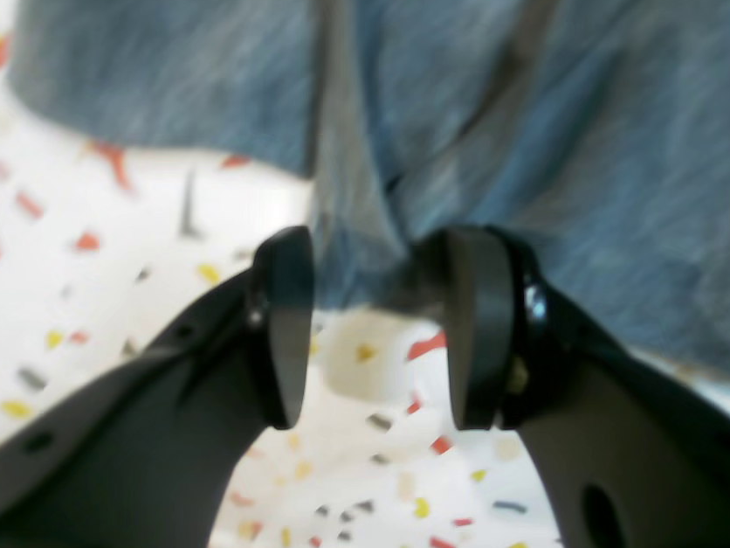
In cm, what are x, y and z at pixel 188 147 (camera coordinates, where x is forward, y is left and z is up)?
(11.8, 4.3, 3.1)

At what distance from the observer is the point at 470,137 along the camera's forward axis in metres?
0.108

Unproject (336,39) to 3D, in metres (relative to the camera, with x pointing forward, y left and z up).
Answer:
(0.102, 0.006, 0.050)

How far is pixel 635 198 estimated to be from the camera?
103 mm

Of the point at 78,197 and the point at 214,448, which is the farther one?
the point at 78,197

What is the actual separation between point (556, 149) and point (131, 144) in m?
0.099

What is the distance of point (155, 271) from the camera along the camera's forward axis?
162 millimetres

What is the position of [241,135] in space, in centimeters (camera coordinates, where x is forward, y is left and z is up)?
(11.7, 3.0, 3.3)

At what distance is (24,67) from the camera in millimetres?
107

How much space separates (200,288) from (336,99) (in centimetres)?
8.7

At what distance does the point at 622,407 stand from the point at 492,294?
0.028 meters

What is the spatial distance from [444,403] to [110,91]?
0.140 metres

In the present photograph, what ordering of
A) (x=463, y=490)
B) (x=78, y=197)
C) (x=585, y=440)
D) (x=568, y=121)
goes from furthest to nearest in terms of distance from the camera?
(x=463, y=490) > (x=78, y=197) > (x=568, y=121) > (x=585, y=440)

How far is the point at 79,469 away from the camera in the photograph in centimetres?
5.6

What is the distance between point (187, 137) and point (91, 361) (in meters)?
0.112

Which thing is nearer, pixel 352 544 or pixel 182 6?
pixel 182 6

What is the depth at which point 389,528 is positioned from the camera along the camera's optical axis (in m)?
0.206

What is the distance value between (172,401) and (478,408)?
0.055 m

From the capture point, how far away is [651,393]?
6.4 cm

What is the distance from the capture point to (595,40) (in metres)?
0.096

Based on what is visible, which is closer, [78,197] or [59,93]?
[59,93]

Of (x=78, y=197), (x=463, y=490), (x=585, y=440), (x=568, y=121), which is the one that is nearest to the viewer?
(x=585, y=440)

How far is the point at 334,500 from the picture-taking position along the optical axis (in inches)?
8.03
